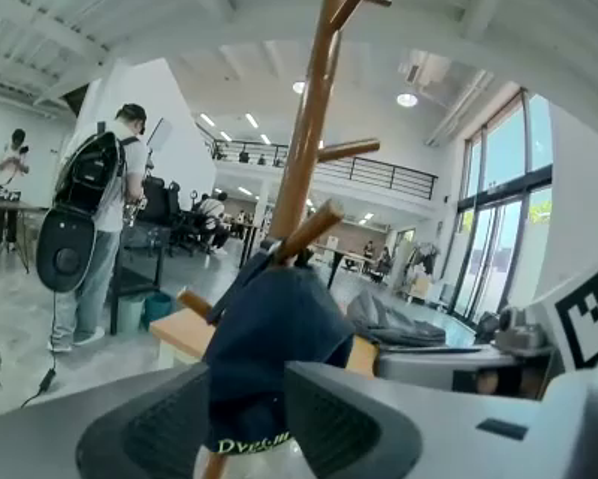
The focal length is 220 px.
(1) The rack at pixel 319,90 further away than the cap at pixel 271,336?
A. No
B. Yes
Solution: B
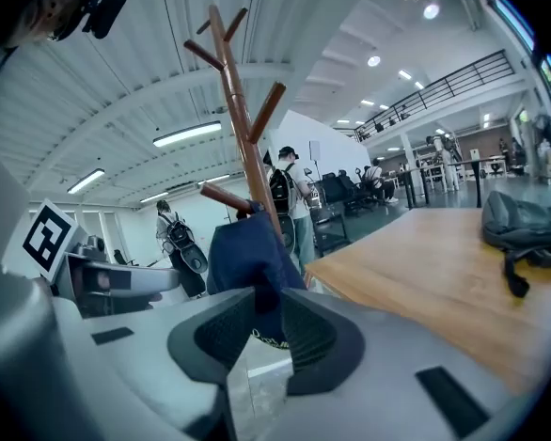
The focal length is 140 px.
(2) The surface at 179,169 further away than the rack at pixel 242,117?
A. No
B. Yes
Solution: B
